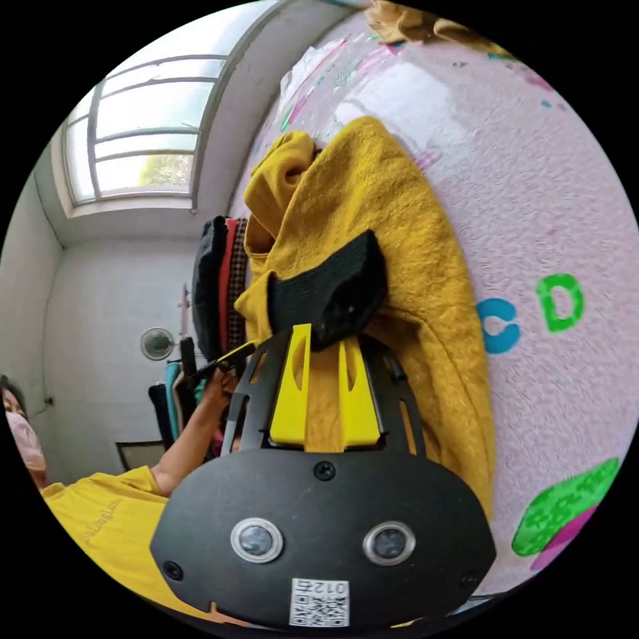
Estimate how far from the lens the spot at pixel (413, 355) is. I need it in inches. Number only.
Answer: 6.2
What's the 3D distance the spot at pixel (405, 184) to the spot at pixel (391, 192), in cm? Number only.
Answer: 1.6
